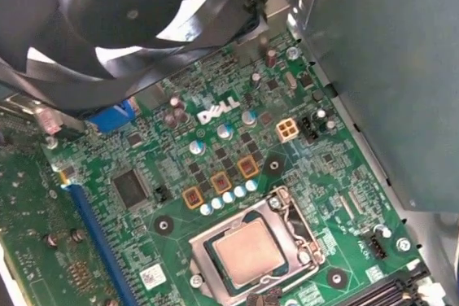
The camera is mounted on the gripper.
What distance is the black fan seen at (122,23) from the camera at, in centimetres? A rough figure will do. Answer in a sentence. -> Relative to the camera, the black fan seen at (122,23) sits at a depth of 10cm.
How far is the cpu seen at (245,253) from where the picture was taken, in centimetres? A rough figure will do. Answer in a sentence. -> The camera is separated from the cpu seen at (245,253) by 18cm.
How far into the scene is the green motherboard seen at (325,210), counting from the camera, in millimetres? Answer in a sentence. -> The camera sees the green motherboard seen at (325,210) at a depth of 191mm.
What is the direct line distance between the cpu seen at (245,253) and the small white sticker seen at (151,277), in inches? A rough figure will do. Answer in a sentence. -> From the cpu seen at (245,253) to the small white sticker seen at (151,277) it is 2in.
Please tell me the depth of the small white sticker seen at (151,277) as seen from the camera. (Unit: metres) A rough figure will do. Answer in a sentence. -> The z-distance from the camera to the small white sticker seen at (151,277) is 0.19m.
